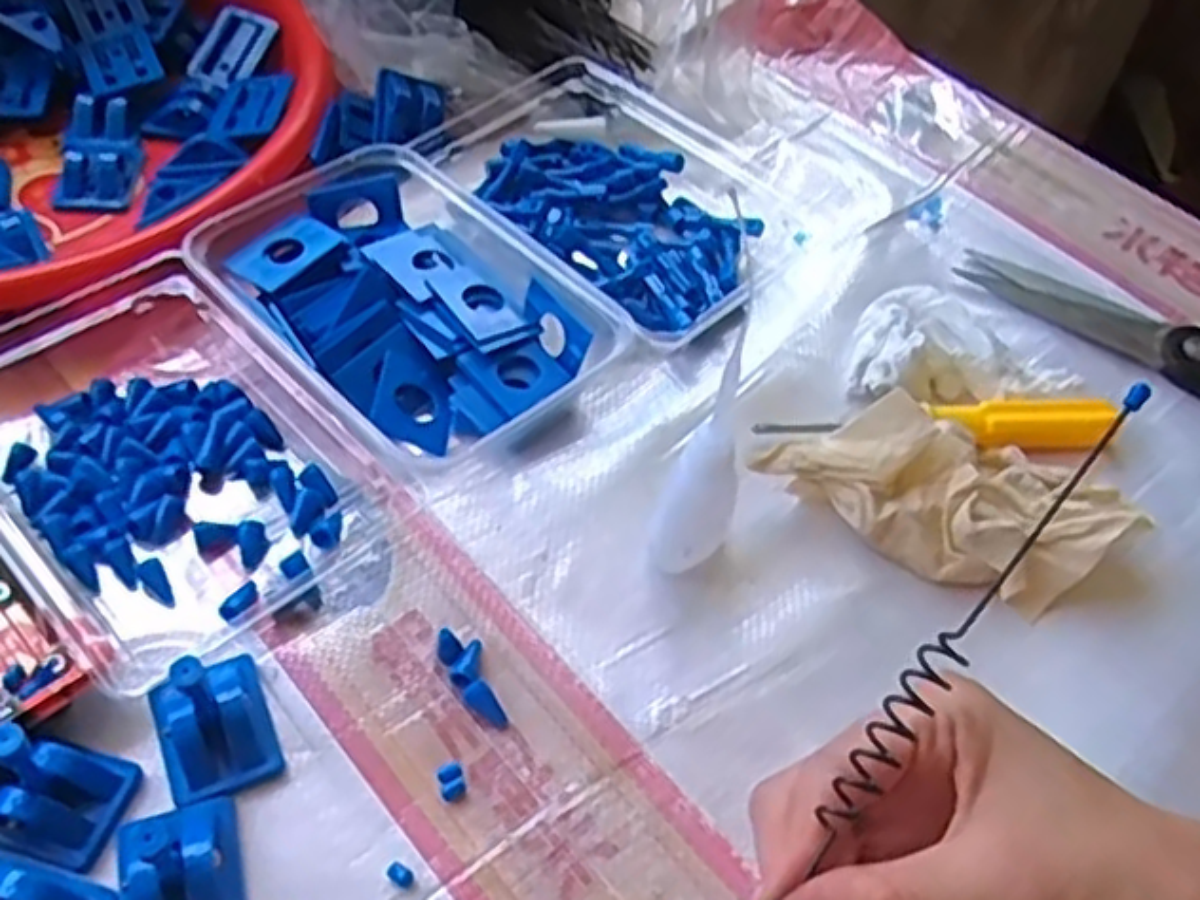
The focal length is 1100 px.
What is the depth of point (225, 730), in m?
0.321
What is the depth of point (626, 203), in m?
0.495
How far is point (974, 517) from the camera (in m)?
0.386
